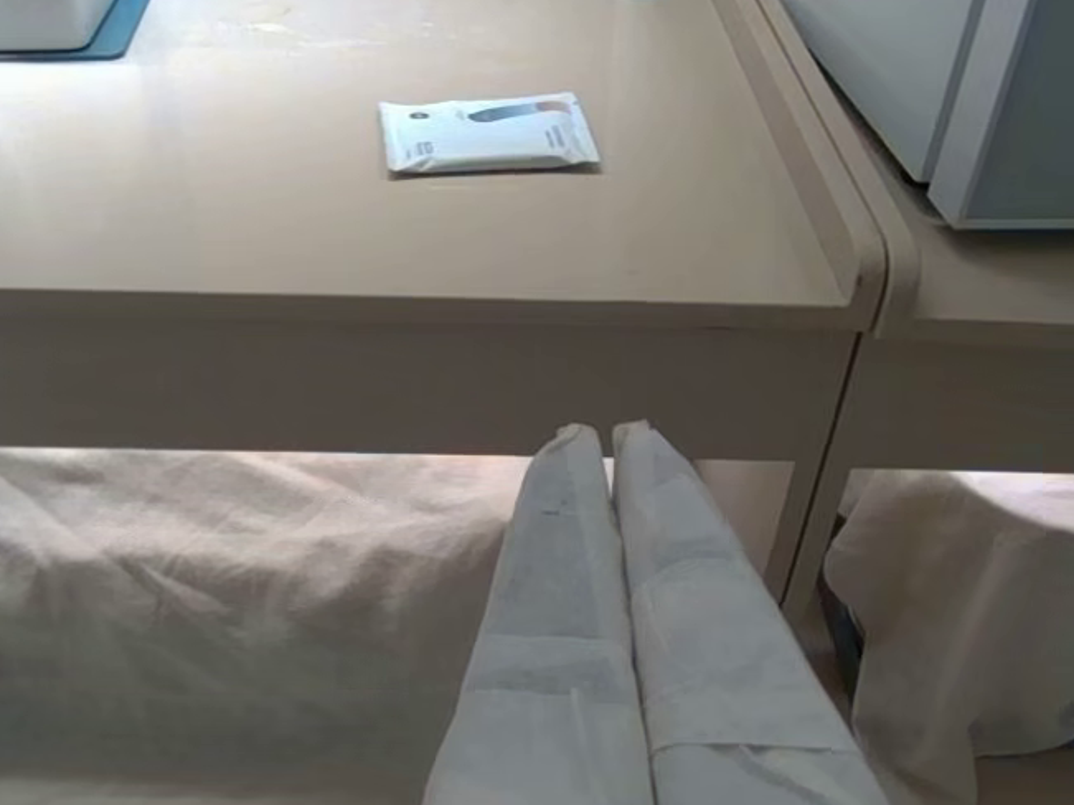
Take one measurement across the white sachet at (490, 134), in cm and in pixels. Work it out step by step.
True size ≈ 12.2 cm
Endpoints: (385, 140), (588, 129)
Size in the image = √((588 − 385)² + (140 − 129)²) = 203 px
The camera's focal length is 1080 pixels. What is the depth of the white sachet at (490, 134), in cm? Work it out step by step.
Distance = focal length × true size / size in the image = 1080 × 12.2 / 203 = 64.9 cm
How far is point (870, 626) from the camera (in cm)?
95.5
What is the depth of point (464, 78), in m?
0.731
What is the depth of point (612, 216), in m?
0.587
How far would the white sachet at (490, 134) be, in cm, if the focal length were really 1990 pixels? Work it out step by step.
Distance = focal length × true size / size in the image = 1990 × 12.2 / 203 = 119.6 cm
